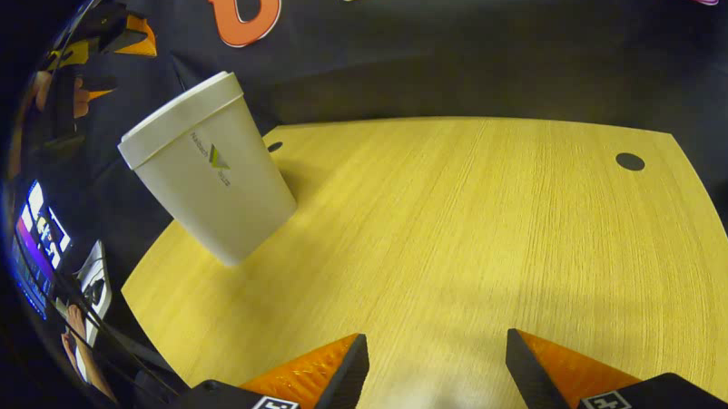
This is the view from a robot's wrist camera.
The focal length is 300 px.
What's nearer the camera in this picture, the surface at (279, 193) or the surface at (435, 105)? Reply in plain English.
For the surface at (279, 193) versus the surface at (435, 105), closer to the camera is the surface at (279, 193).

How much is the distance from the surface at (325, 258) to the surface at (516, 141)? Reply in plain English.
In the real scene, the surface at (325, 258) and the surface at (516, 141) are separated by 39.8 cm, point to point.

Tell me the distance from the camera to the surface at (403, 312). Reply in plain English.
The distance between the lens and the surface at (403, 312) is 29.4 cm.

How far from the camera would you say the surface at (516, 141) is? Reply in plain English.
The surface at (516, 141) appears at a camera distance of 46.3 cm.

